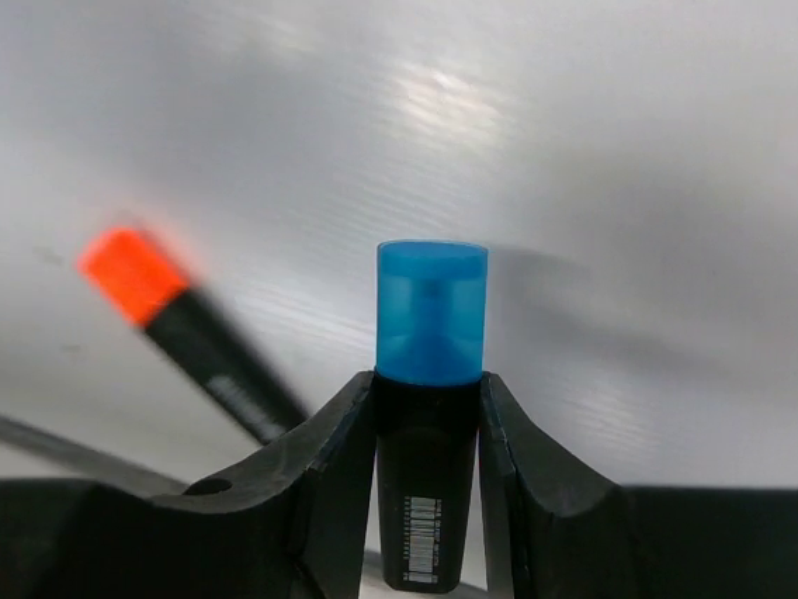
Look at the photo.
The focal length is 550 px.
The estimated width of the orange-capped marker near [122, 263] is 2.6 cm.
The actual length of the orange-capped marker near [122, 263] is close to 3.6 cm.
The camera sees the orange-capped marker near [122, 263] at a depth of 20.8 cm.
